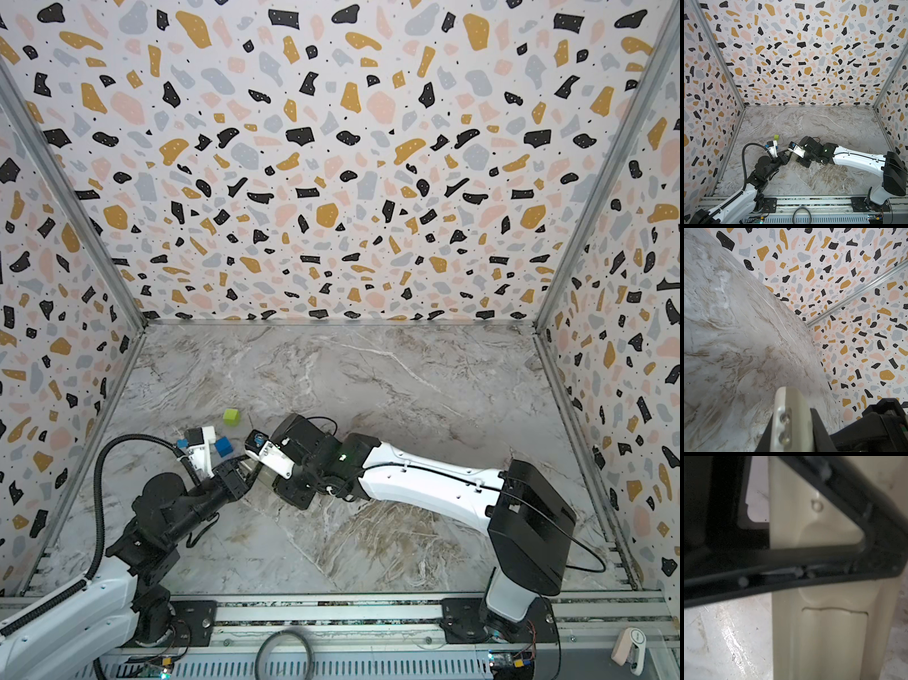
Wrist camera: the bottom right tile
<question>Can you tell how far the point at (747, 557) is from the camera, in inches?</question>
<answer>2.6</answer>
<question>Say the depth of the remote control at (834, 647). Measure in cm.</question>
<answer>8.0</answer>
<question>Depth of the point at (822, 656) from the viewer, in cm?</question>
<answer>8.2</answer>
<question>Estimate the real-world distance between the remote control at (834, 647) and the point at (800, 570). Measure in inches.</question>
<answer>1.3</answer>
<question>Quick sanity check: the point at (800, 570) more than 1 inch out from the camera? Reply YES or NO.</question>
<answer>YES</answer>
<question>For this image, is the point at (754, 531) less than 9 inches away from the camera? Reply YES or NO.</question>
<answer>YES</answer>
